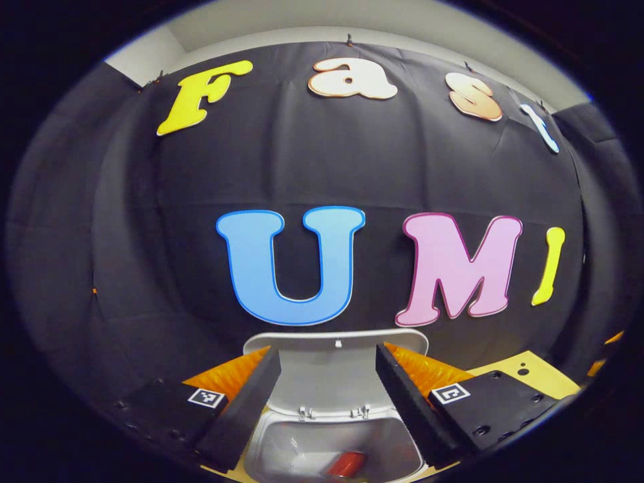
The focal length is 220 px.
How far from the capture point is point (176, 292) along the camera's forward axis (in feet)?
1.671

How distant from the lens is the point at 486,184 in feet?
1.335

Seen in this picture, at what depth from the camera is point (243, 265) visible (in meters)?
0.477

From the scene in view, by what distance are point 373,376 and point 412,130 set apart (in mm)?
554

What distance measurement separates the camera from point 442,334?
0.465 meters

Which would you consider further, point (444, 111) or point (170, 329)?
point (170, 329)

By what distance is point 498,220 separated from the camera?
1.342 ft

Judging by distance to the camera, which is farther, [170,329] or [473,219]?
[170,329]

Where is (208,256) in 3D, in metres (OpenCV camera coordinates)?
(-0.283, 0.041, 0.484)

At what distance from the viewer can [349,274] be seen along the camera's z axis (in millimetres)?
460

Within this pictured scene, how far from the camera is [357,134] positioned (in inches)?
17.10

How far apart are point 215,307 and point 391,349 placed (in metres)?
0.522

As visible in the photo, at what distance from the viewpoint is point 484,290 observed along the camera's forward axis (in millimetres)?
430

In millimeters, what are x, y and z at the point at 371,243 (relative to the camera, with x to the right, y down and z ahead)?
(107, 5, 451)

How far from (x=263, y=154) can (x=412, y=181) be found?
0.346m

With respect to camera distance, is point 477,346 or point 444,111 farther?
point 477,346

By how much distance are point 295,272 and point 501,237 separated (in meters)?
0.532

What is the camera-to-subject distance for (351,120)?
1.418ft

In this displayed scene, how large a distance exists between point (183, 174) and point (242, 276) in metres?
0.349

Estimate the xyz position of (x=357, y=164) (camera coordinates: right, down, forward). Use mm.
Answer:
(76, -192, 440)

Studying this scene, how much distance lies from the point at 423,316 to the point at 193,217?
0.641 meters
